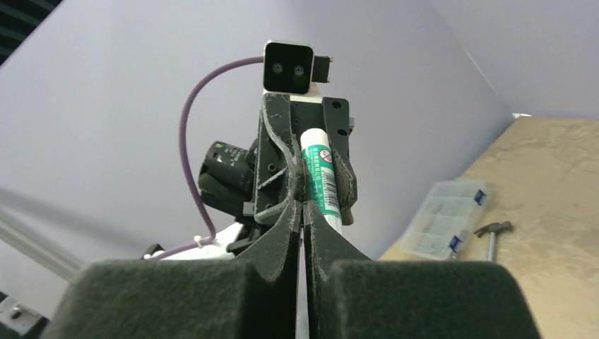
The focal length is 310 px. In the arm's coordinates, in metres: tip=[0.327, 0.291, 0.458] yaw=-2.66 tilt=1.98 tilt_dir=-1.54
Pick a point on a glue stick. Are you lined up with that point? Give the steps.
Glue stick: at (321, 176)
Where the gripper would land if lowered straight down: below the image
Gap right in the image: about 0.022 m
Gap up in the image: about 0.019 m
Image right, in the arm's axes = (cos(yaw), sin(yaw)) = (cos(-2.66), sin(-2.66)) = (-0.886, -0.463)
Image up, in the arm's axes = (-sin(yaw), cos(yaw)) = (0.463, -0.886)
Move = gap right * image right + gap up * image up = 0.022 * (-0.886, -0.463) + 0.019 * (0.463, -0.886) = (-0.011, -0.027) m
Goal = tip + move = (0.327, 0.291) + (-0.011, -0.027) = (0.316, 0.264) m
Length of the move = sqrt((-0.011)^2 + (-0.027)^2) = 0.029 m
Lined up (within 0.02 m)? 0.029 >= 0.02, so no
